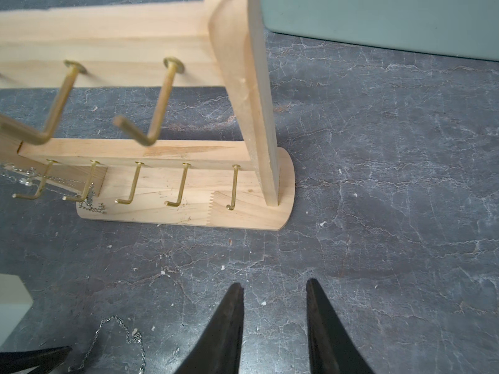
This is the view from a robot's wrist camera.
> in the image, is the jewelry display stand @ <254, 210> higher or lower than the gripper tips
The jewelry display stand @ <254, 210> is higher in the image.
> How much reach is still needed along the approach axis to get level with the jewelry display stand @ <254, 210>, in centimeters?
13.0cm or so.
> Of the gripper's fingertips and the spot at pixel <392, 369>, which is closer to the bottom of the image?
The spot at pixel <392, 369> is nearer the bottom of the image than the gripper's fingertips.
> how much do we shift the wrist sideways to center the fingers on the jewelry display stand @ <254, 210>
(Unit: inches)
Around 0.9in to the left.
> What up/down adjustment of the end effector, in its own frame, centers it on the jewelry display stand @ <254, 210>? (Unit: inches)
You'd move 1.6in down.
